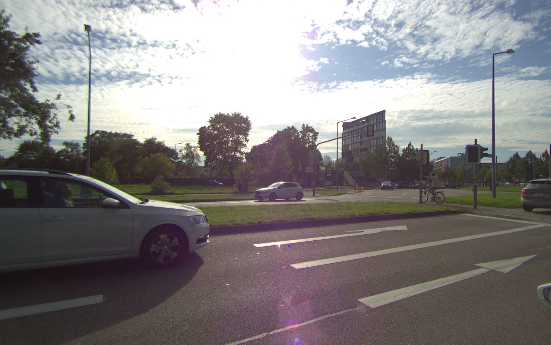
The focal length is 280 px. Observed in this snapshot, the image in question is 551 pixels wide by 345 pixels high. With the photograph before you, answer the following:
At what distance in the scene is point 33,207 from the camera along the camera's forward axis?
4.18 m

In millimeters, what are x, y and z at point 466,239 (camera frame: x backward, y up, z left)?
(-6818, -1500, -4556)

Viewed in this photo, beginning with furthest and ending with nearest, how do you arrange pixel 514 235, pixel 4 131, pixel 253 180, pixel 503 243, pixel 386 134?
1. pixel 386 134
2. pixel 253 180
3. pixel 4 131
4. pixel 514 235
5. pixel 503 243

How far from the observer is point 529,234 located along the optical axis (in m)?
7.55

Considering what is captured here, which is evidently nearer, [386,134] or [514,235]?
[514,235]

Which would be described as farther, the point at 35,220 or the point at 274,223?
the point at 274,223

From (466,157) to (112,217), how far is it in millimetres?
16461

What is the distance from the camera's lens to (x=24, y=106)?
628 inches

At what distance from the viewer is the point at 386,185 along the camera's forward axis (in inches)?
1944

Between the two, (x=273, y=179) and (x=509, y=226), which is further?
(x=273, y=179)

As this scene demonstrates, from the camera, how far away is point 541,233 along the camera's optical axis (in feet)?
25.4

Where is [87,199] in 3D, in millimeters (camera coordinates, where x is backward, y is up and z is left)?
(-3996, -331, 2680)

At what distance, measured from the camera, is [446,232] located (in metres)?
7.48

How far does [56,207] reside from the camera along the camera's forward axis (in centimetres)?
380

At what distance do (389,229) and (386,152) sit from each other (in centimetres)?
7053

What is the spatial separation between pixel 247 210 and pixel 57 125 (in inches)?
623

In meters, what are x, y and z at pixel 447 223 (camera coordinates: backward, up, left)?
(-8.99, -1.49, -5.40)

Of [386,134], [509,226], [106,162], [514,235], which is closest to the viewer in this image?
[514,235]

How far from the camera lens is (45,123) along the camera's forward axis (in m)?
17.4

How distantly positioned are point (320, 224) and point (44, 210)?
6.35 m

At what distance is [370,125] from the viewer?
2469cm

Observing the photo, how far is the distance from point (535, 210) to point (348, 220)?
33.9 feet

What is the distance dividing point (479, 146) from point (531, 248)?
10304 mm
